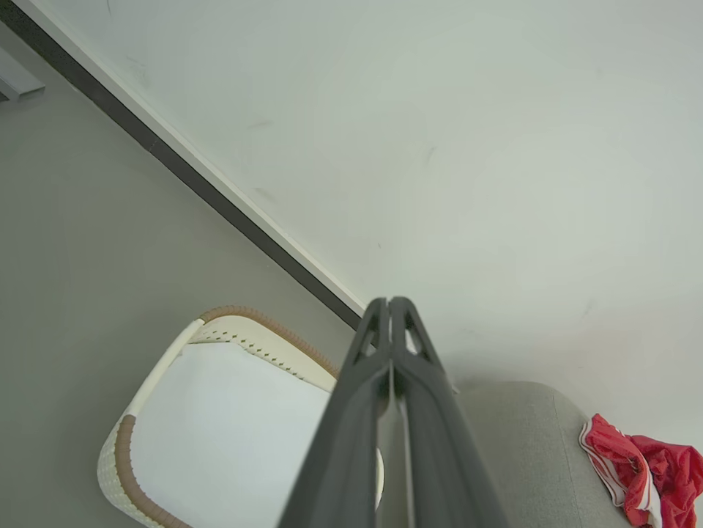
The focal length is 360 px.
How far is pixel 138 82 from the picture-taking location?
59.6 centimetres

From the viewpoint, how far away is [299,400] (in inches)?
20.06

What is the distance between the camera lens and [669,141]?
0.47m

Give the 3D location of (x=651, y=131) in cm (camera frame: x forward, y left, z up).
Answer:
(46.5, -42.1, 18.7)

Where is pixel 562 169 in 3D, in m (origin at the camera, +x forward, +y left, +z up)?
(0.523, -0.322, 0.144)

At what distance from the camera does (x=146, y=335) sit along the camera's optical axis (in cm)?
50.1

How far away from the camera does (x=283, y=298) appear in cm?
71.3

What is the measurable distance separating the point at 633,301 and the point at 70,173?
96.0 centimetres

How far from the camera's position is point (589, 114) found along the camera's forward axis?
1.555 feet

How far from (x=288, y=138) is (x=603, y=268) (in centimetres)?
58.8

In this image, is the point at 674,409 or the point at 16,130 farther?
the point at 674,409

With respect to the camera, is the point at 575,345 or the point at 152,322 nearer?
the point at 152,322

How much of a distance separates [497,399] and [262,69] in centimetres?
69.0

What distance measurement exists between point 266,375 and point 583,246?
0.56m

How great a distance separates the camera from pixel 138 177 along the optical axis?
618 mm

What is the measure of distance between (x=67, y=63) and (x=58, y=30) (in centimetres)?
4.7

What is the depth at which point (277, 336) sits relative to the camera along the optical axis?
18.85 inches

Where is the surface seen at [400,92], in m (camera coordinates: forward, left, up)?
(0.518, -0.071, 0.246)

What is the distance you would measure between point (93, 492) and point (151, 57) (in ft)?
1.93

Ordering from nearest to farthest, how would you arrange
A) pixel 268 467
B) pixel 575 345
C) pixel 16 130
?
1. pixel 268 467
2. pixel 16 130
3. pixel 575 345

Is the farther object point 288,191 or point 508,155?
point 288,191

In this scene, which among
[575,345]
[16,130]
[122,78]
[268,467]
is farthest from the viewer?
[575,345]

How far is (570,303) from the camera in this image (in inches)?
25.85
